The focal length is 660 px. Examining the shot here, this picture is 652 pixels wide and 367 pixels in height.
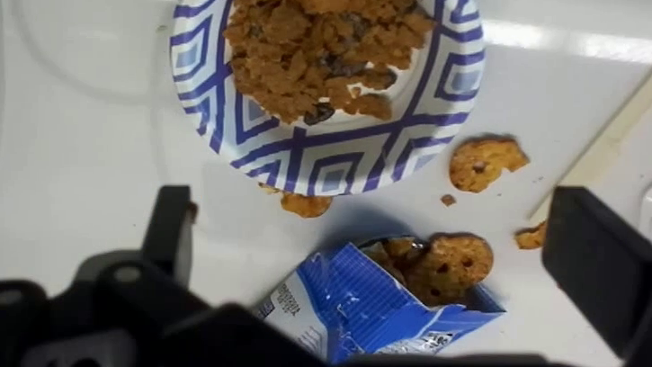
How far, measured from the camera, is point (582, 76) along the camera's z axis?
0.349m

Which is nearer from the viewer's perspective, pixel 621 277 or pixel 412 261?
pixel 621 277

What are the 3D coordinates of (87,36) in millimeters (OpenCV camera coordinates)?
(-135, -84, 358)

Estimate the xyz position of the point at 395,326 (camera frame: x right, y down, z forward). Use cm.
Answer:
(3.6, 7.6, 36.6)

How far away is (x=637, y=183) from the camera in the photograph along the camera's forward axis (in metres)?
0.382

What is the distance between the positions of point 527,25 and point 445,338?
18.5 cm

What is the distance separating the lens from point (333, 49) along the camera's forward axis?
0.334 meters

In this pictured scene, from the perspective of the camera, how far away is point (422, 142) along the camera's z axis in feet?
1.080

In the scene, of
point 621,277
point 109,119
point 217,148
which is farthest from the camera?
point 109,119

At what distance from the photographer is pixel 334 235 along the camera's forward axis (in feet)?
1.346

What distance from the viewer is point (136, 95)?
0.362m

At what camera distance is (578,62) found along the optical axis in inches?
13.60

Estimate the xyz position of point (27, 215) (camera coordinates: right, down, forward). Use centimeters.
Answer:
(-19.8, 2.2, 41.9)

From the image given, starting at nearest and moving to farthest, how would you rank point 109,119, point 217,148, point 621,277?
point 621,277 < point 217,148 < point 109,119

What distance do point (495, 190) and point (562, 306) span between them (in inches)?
3.85

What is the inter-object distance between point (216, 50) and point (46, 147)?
0.484 ft

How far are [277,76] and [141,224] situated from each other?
5.72 inches

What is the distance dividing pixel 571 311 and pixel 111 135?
0.302 metres

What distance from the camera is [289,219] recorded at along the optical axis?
0.404 metres

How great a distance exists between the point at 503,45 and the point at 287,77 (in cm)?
10.9

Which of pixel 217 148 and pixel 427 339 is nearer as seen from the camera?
pixel 217 148

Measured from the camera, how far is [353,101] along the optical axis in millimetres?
353

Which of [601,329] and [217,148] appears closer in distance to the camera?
[601,329]
